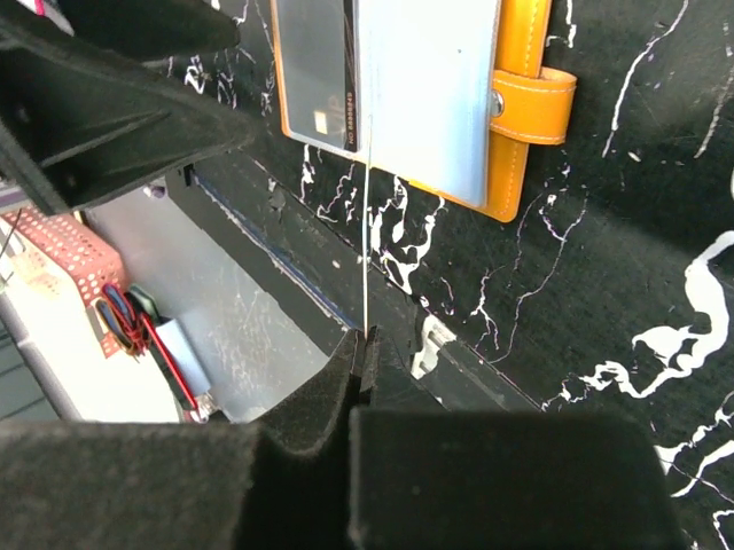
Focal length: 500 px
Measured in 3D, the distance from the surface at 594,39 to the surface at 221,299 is 45.4 centimetres.
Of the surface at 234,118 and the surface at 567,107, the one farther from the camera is the surface at 234,118.
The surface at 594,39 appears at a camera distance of 15.8 centimetres.
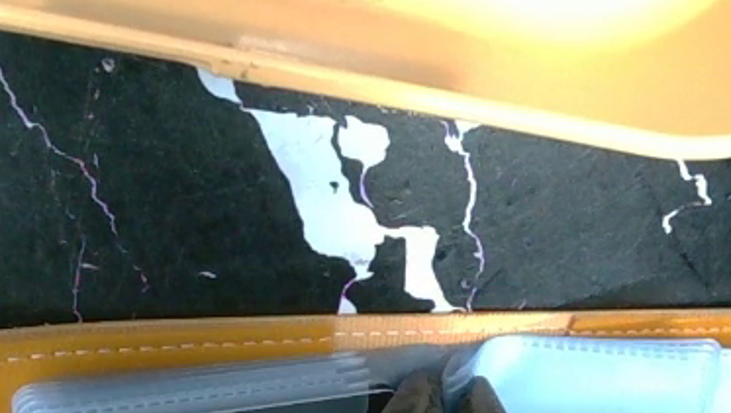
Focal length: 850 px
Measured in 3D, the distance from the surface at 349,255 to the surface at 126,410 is 4.1 centimetres.
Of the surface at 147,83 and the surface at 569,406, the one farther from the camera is the surface at 569,406.
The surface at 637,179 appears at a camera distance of 14.1 centimetres.
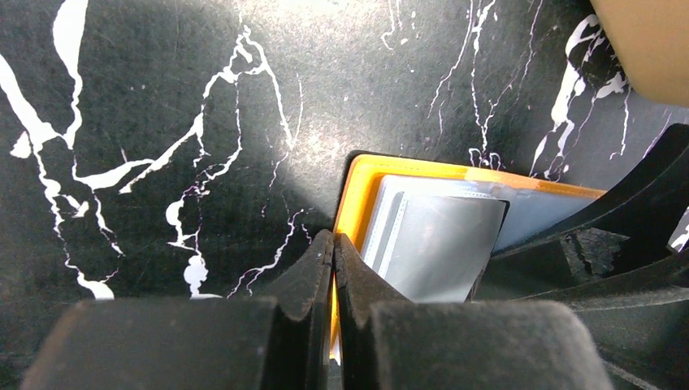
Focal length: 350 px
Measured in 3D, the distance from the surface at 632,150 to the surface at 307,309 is 22.8 centimetres.
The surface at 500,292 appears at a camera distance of 17.5 centimetres.
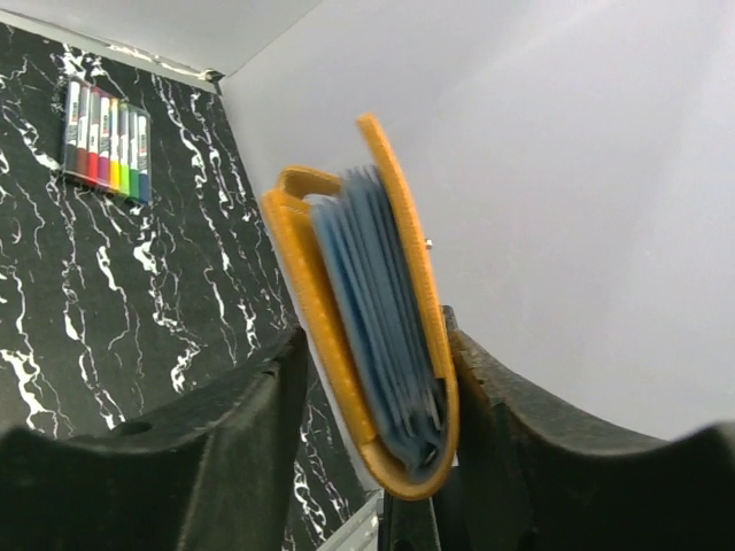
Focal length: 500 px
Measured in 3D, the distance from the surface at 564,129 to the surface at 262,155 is 48.8 centimetres.
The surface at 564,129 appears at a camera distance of 60.4 centimetres.
